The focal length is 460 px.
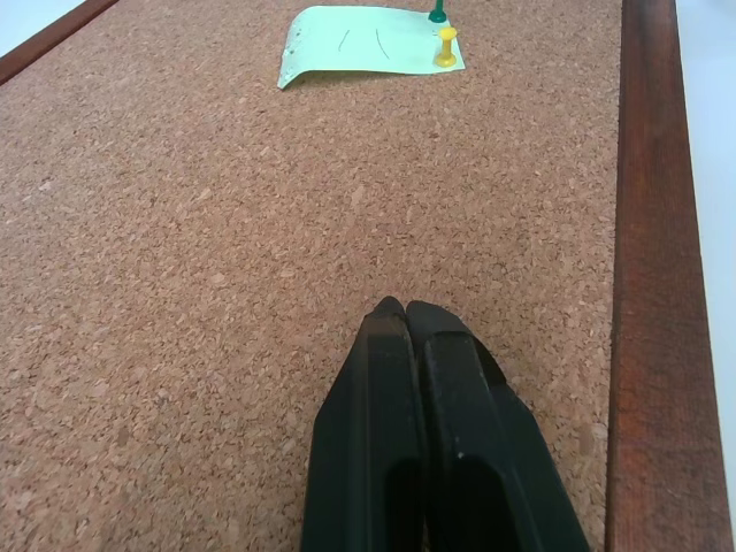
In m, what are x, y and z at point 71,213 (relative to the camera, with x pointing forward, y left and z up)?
(0.142, 0.095, 0.021)

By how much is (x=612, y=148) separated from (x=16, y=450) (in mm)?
171

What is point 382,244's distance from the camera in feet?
0.393

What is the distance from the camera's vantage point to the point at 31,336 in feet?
0.377

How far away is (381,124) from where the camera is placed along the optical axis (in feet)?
0.497

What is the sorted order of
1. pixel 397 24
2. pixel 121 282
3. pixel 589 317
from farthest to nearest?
pixel 397 24
pixel 121 282
pixel 589 317

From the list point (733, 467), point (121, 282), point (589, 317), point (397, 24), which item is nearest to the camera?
point (733, 467)

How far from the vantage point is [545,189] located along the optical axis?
12.5 cm

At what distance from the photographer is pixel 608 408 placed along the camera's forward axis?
0.293ft

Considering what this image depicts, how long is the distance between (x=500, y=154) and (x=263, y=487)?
110mm

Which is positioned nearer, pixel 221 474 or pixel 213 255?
pixel 221 474

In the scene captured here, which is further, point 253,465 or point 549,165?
point 549,165

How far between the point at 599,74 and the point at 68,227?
0.183 m

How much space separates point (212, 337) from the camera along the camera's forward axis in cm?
10.8

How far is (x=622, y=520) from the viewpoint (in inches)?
3.00

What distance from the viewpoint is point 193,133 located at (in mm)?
161

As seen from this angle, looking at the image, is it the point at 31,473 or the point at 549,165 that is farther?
the point at 549,165

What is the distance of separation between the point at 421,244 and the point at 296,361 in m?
0.044

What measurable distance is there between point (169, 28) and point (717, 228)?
0.242m

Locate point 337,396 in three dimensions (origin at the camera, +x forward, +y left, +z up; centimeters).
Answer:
(7.5, 0.5, -2.0)

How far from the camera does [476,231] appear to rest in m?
0.119

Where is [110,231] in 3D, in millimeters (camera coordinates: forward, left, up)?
(135, 78, 14)
